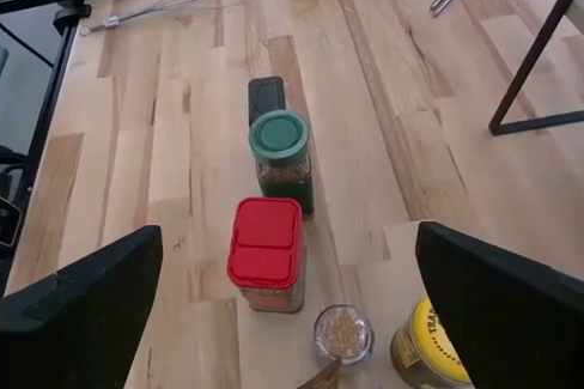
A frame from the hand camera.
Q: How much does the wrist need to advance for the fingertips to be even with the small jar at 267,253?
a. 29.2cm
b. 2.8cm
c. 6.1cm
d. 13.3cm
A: d. 13.3cm
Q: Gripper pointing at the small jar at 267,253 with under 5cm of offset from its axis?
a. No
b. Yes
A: a. No
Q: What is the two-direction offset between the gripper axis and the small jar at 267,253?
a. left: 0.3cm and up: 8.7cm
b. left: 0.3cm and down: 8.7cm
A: b. left: 0.3cm and down: 8.7cm
